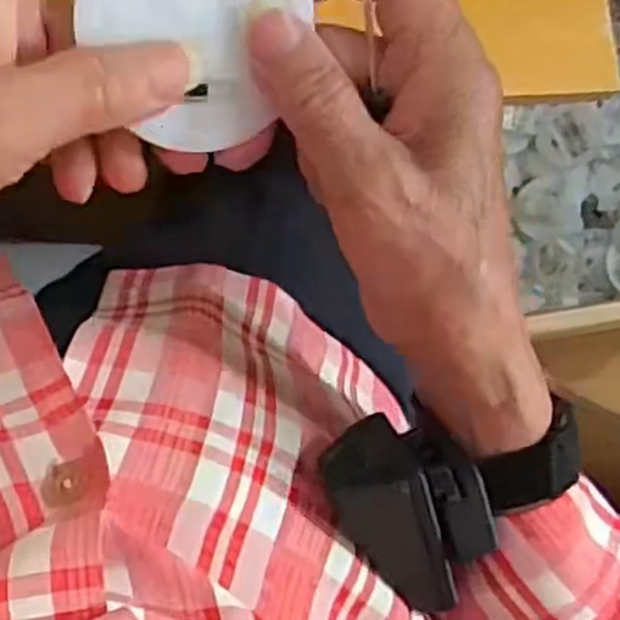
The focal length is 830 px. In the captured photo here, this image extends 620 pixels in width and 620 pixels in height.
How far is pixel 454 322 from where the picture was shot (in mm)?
240

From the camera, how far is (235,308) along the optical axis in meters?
0.326

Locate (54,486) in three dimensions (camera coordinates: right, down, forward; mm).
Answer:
(-71, 49, 221)

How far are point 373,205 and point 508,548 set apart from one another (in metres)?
0.124

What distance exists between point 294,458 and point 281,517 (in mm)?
21

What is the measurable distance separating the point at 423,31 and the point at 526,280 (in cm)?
69.9

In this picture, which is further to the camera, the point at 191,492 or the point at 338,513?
the point at 338,513

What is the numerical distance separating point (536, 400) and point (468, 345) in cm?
3.3

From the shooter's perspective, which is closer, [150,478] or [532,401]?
[150,478]

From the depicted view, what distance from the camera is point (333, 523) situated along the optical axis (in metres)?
0.260

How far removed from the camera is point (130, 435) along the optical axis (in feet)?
0.780

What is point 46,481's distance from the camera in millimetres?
222

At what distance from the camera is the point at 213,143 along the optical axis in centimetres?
24.6

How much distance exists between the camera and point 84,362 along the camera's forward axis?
259 millimetres

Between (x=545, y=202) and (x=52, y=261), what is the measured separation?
0.661m

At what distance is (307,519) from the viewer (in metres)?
0.253

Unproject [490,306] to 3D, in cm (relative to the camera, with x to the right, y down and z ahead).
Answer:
(5.2, -0.1, 24.3)

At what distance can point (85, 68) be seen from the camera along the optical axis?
0.671ft

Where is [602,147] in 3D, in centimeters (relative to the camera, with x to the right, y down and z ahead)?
(30.5, -16.8, 90.2)

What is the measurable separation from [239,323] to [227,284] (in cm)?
2.4
